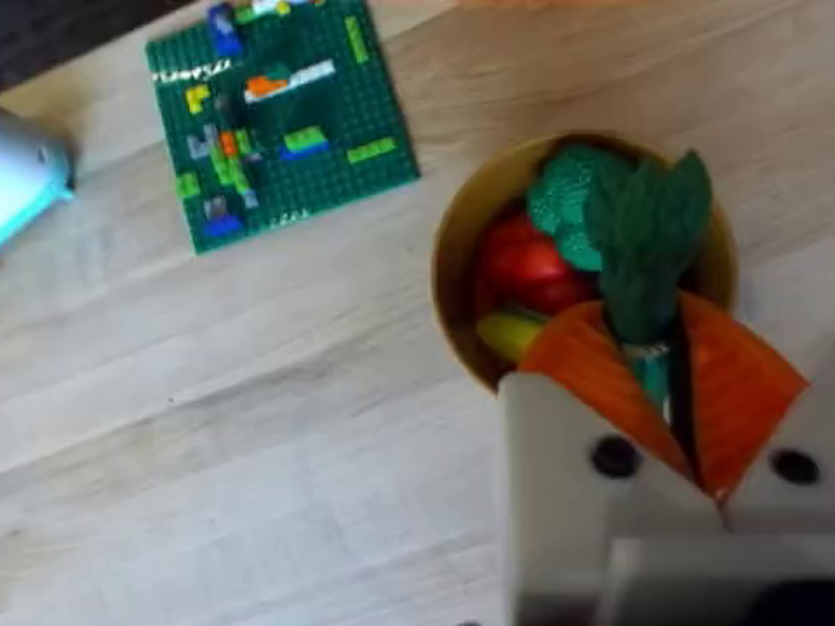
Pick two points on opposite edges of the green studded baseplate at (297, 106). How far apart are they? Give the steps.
True size ≈ 16.7 cm
Opposite edges: (170, 148), (388, 77)
Size in the image = √((388 − 170)² + (148 − 77)²) = 229 px
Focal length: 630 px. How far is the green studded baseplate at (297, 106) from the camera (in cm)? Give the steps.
Distance = focal length × true size ÷ size in the image = 630 × 16.7 ÷ 229 = 45.9 cm
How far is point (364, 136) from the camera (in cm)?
43.2
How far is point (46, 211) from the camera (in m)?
0.465
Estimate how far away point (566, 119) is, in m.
0.417
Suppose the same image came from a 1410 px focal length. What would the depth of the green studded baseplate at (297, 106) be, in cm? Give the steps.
Distance = focal length × true size ÷ size in the image = 1410 × 16.7 ÷ 229 = 102.8 cm
